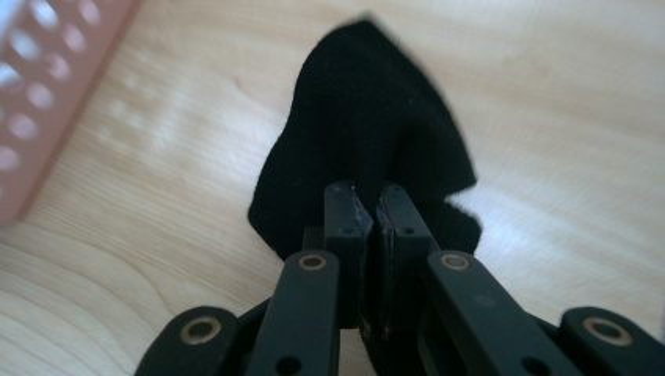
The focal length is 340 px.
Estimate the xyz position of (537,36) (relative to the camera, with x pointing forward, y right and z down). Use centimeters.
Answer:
(16.6, 10.1, -7.4)

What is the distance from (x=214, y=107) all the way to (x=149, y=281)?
3.40 inches

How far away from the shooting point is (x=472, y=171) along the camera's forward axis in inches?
6.02

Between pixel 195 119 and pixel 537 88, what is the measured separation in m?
0.165

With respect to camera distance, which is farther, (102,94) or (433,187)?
(102,94)

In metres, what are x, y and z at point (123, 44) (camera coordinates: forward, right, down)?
(0.178, -0.110, -0.075)

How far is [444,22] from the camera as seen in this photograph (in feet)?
0.559

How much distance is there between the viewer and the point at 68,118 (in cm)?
16.5

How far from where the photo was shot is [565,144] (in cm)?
15.4

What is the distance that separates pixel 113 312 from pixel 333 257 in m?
0.130

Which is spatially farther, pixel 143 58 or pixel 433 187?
pixel 143 58

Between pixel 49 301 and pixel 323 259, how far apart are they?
0.502ft

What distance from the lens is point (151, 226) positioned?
0.157 m

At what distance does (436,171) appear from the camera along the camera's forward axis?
0.134 m

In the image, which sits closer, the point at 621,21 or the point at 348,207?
the point at 348,207

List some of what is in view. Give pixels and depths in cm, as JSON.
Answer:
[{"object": "basket wall", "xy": [49, 102], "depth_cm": 15.3}]

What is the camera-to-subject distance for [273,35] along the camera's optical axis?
174 mm

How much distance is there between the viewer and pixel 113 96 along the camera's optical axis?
0.172 m
